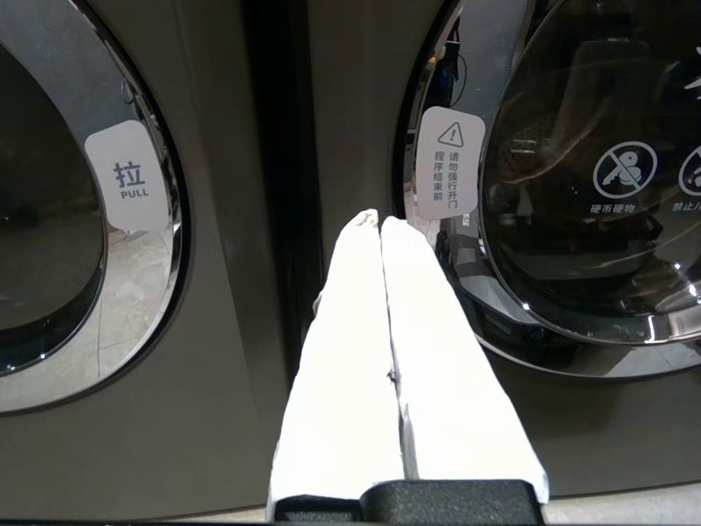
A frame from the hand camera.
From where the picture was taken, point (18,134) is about 15.5 inches away.
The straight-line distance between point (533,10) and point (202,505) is 29.4 inches.
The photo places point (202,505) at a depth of 29.0 inches.
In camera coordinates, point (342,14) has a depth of 14.3 inches.
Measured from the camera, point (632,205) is 18.5 inches away.
